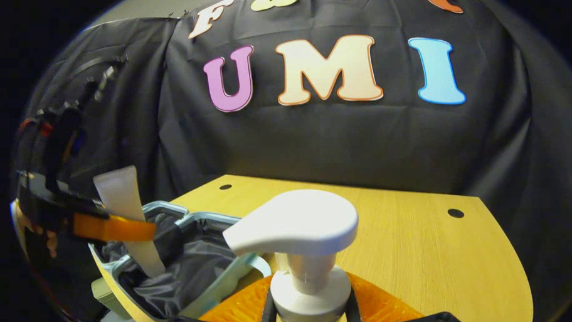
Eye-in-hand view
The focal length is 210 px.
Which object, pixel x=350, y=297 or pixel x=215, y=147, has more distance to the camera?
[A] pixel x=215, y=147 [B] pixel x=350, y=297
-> [A] pixel x=215, y=147
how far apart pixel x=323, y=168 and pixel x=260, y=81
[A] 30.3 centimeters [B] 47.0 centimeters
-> [B] 47.0 centimeters
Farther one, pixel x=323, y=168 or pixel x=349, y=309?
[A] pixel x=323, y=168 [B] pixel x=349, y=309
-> [A] pixel x=323, y=168
